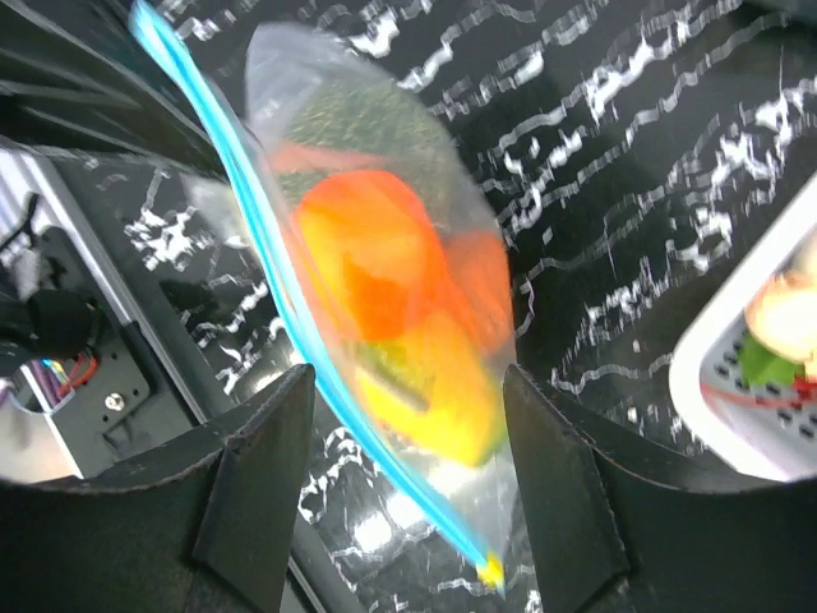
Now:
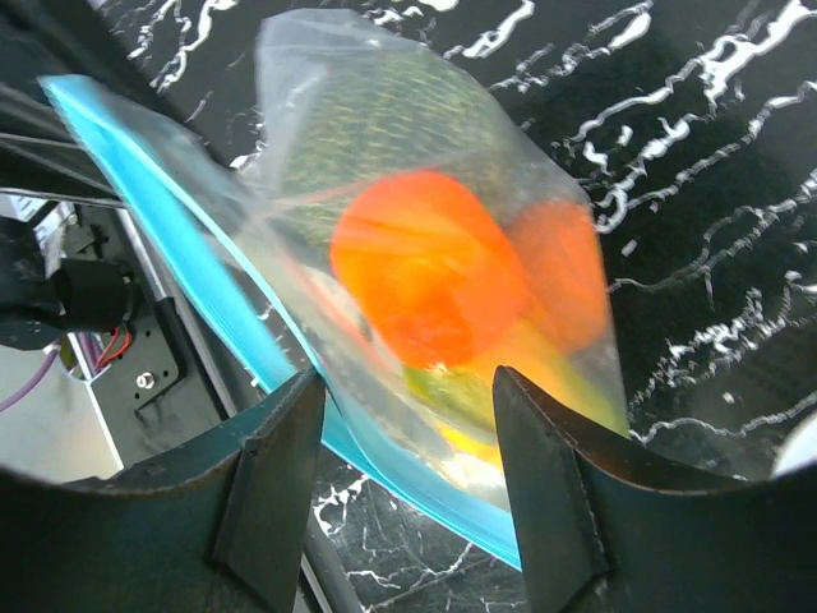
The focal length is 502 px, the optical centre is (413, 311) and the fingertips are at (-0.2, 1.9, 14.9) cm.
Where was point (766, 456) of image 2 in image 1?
[662, 390]
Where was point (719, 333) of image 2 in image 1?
[623, 294]
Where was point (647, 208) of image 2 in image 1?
[558, 205]
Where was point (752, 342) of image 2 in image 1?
[648, 298]
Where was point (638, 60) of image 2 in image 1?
[538, 88]
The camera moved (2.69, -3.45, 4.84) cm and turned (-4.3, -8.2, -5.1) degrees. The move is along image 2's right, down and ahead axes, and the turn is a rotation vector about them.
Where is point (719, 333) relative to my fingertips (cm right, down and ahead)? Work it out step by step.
In image 1: (623, 294)
Lens distortion: small
Without the rotation = (623, 294) rotated by (4.3, 8.2, 5.1) degrees = (717, 277)
Disparity in y = 277 - 333 = -56 px
Pixels from centre = 277 - 311 = -34 px
Depth = (focal length * move down - pixels from centre * move ahead) / disparity = (502 * (-3.45) - (-34) * 4.84) / (-56) = (-1731.9 - (-164.56)) / (-56) = -1567.34 / (-56) = 28.0 cm
Right of the camera ~ 17.3 cm
Down from the camera ~ 1.2 cm
From the fingertips = (right, down, depth) - fingertips = (17.3, 1.2, 28.0) - (-0.2, 1.9, 14.9) = (17.5, -0.7, 13.1) cm
Between the fingers? no
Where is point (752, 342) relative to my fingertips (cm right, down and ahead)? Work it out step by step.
In image 1: (648, 298)
Lens distortion: small
Without the rotation = (648, 298) rotated by (4.3, 8.2, 5.1) degrees = (746, 284)
Disparity in y = 284 - 342 = -58 px
Pixels from centre = 284 - 311 = -27 px
Depth = (focal length * move down - pixels from centre * move ahead) / disparity = (502 * (-3.45) - (-27) * 4.84) / (-58) = (-1731.9 - (-130.68)) / (-58) = -1601.22 / (-58) = 27.6 cm
Right of the camera ~ 18.9 cm
Down from the camera ~ 1.7 cm
From the fingertips = (right, down, depth) - fingertips = (18.9, 1.7, 27.6) - (-0.2, 1.9, 14.9) = (19.1, -0.2, 12.7) cm
Between the fingers? no
